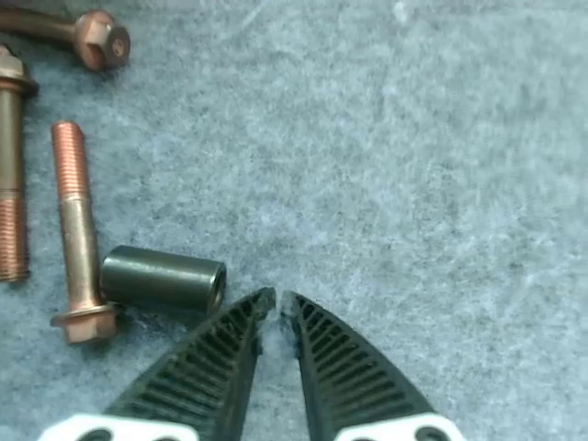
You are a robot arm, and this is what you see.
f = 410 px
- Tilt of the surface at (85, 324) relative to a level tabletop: 5°
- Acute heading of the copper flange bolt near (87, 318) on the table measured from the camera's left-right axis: 82°
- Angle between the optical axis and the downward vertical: 9°
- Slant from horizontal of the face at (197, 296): 18°
